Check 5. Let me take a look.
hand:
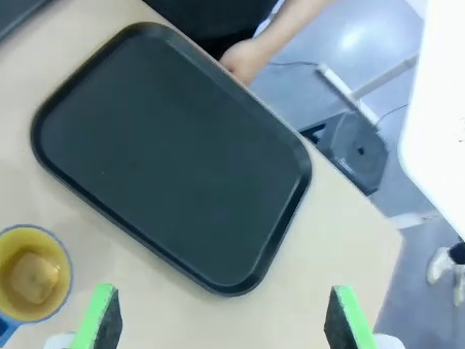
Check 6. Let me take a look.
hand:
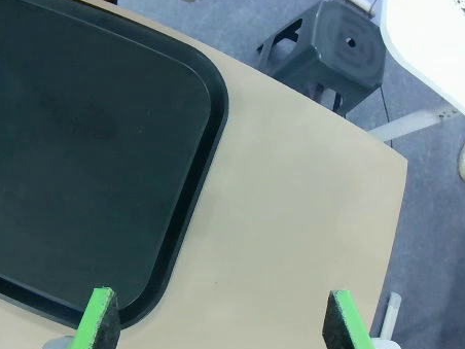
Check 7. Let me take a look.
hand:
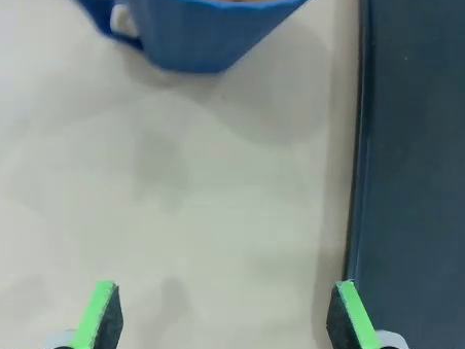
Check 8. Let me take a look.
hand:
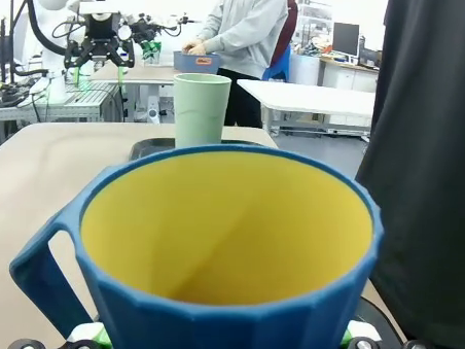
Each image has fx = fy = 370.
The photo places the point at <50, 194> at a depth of 51.4 cm.
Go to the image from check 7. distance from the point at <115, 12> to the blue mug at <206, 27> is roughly 11.1 cm
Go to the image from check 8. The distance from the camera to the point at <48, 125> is 82.9 cm.
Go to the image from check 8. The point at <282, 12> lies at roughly 182.2 cm from the camera.
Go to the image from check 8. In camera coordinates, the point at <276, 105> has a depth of 125.1 cm.
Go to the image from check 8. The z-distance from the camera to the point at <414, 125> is 37.8 cm.
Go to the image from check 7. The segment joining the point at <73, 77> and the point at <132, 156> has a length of 5.7 cm.
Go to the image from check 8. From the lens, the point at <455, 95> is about 30.8 cm away.
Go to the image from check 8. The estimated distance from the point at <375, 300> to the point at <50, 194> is 46.6 cm.
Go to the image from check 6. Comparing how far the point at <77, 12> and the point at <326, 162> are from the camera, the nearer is the point at <77, 12>.
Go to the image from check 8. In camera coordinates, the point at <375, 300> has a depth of 36.1 cm.
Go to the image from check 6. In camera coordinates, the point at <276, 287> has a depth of 34.4 cm.
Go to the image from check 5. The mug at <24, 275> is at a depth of 34.6 cm.
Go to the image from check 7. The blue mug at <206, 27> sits 11.3 cm from the camera.
